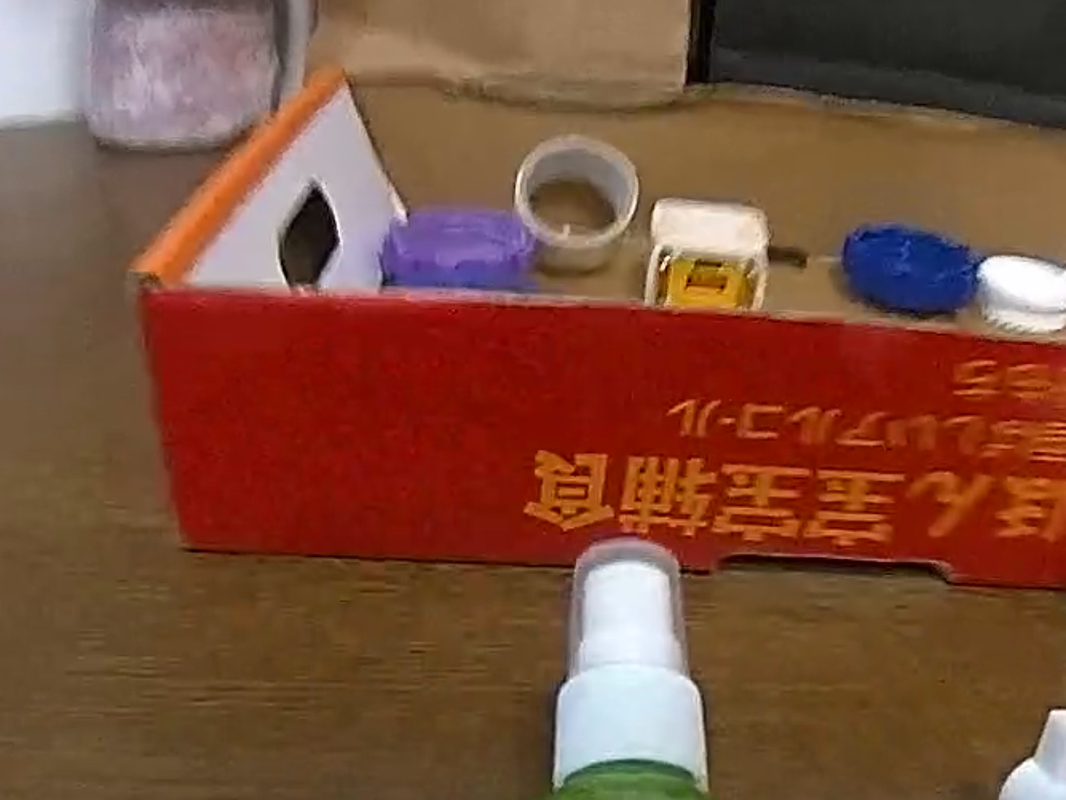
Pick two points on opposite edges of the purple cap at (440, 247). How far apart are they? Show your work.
Physical span ~ 5.3 cm
Endpoints: (383, 246), (533, 250)
Span in pixels = sqrt((533 - 383)**2 + (250 - 246)**2) = 150 px
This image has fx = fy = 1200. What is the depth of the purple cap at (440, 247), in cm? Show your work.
Depth = focal length * physical span / span in pixels = 1200 * 5.3 / 150 = 42.4 cm
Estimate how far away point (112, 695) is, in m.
0.238
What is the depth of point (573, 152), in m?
0.428
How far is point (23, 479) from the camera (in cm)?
30.5
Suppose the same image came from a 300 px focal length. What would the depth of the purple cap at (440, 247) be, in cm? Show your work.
Depth = focal length * physical span / span in pixels = 300 * 5.3 / 150 = 10.6 cm
